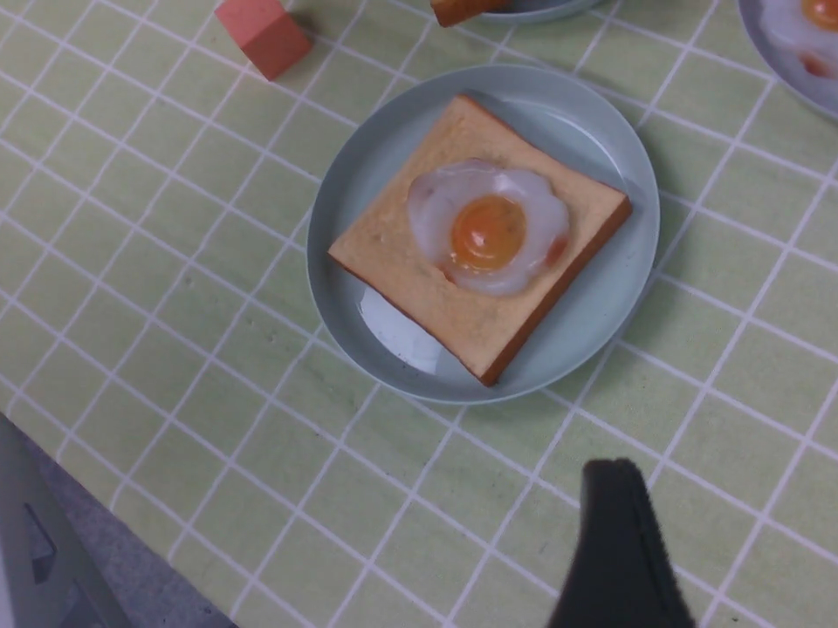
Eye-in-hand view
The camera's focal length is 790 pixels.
Real-world size check: the toast slice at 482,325 or the plate at 556,112, which is smaller? -> toast slice
Image-space vertical direction needed to move the toast slice onto the plate at 556,112: up or down? -> up
which way should the plate at 556,112 move sideways to be horizontally centered in the image? one word please. -> left
